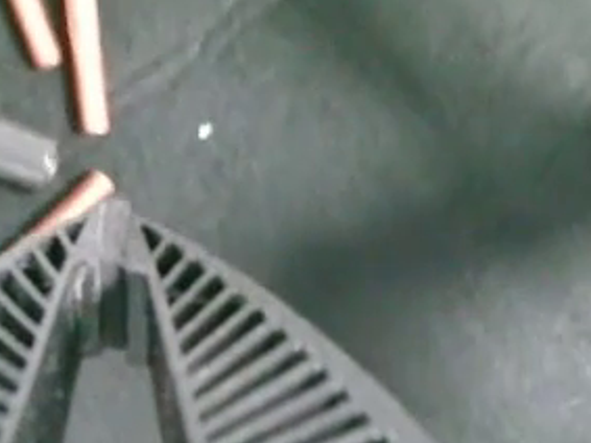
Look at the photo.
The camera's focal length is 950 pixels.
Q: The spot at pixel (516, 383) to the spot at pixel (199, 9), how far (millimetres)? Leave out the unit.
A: 139
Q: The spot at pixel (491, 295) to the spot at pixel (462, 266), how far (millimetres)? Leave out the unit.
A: 11
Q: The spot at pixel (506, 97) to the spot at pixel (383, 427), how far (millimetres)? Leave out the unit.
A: 207
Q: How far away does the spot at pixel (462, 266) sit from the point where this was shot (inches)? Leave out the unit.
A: 11.2
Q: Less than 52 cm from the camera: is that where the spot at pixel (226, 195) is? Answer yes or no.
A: Yes
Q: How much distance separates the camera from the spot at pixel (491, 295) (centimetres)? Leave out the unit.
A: 28.4
